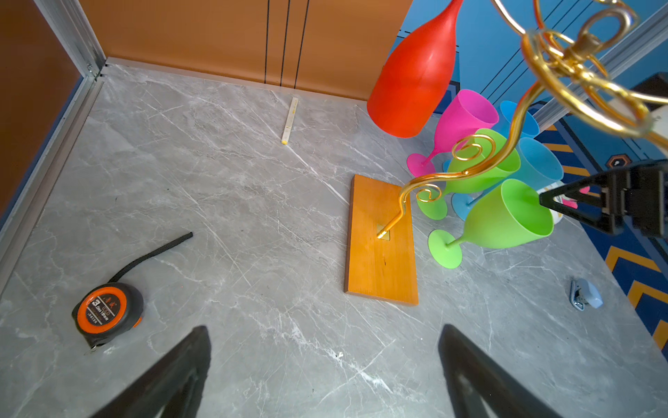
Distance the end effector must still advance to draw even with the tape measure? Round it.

around 5 inches

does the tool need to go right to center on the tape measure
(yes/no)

no

